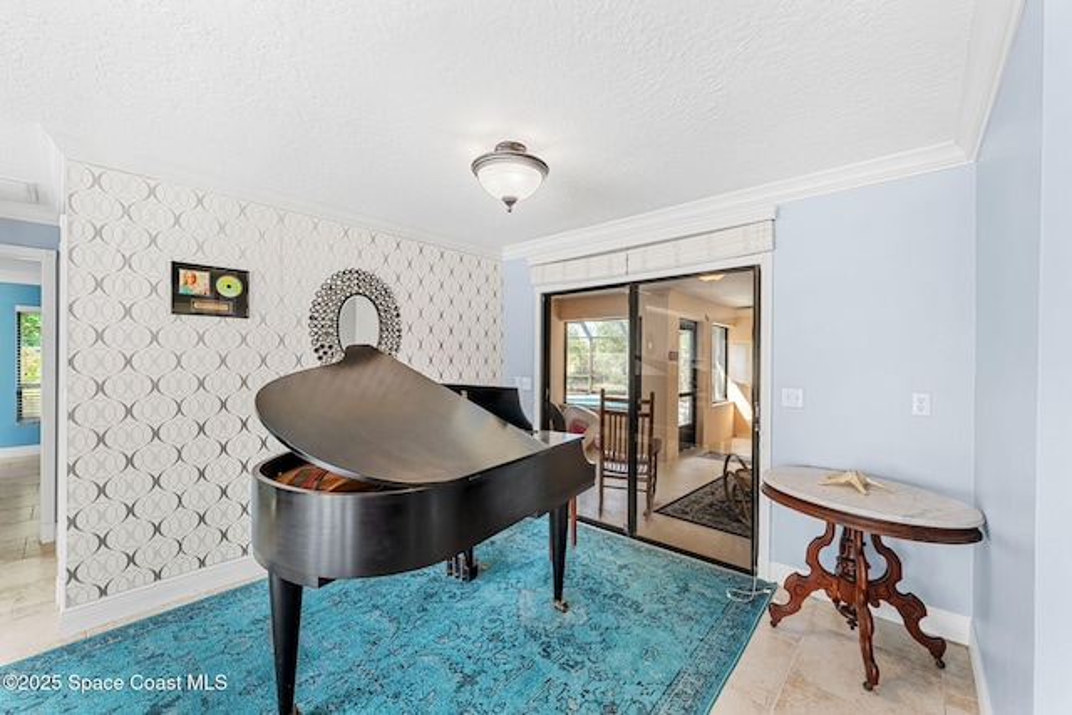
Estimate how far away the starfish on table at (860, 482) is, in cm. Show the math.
Opposite edges: (827, 474), (890, 490)
True span ≈ 32.1 cm
Span in pixels = √((890 − 827)² + (490 − 474)²) = 65 px
Focal length ≈ 450 px
Depth = focal length × true span / span in pixels = 450 × 32.1 / 65 = 222.2 cm
